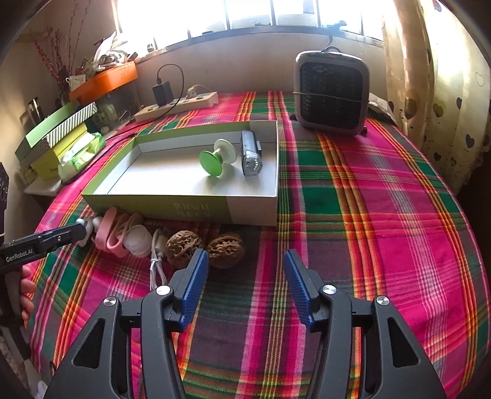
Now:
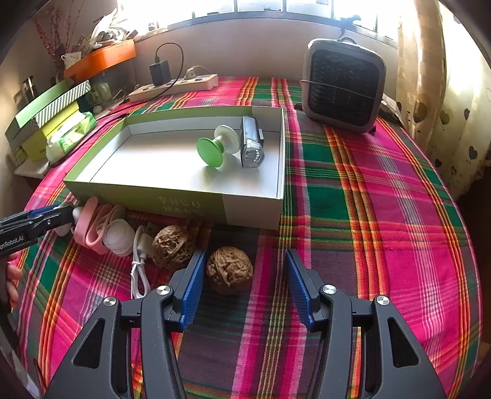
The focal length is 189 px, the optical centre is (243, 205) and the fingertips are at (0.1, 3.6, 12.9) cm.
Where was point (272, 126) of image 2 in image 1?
[268, 137]
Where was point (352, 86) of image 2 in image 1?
[338, 93]
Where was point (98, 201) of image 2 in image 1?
[117, 211]
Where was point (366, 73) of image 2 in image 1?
[351, 79]
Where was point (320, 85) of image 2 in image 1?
[310, 95]
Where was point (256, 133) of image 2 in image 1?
[254, 144]
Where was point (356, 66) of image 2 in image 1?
[340, 74]
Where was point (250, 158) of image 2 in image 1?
[250, 167]
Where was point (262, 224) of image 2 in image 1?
[263, 222]
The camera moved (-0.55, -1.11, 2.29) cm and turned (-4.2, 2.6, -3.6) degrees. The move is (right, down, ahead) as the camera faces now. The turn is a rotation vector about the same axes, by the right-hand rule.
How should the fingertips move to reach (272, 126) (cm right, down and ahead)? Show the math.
In image 1: (268, 137)
Lens distortion: small
Without the rotation = (268, 137) rotated by (4.2, -2.6, 3.6) degrees = (265, 123)
Shift in x = 265 - 272 = -7 px, too small to triangulate
Depth ~ 21.8 cm
Right of the camera ~ 3.5 cm
Down from the camera ~ -9.9 cm
Offset = (right, down, depth) - fingertips = (3.5, -9.9, 21.8) - (0.1, 3.6, 12.9) = (3.4, -13.5, 8.9) cm
Between the fingers? no
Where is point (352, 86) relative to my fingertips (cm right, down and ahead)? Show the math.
In image 1: (338, 93)
Lens distortion: too large to triangulate
Depth ~ 17.9 cm
Right of the camera ~ 14.0 cm
Down from the camera ~ -15.4 cm
Offset = (right, down, depth) - fingertips = (14.0, -15.4, 17.9) - (0.1, 3.6, 12.9) = (13.9, -19.0, 5.0) cm
Between the fingers? no
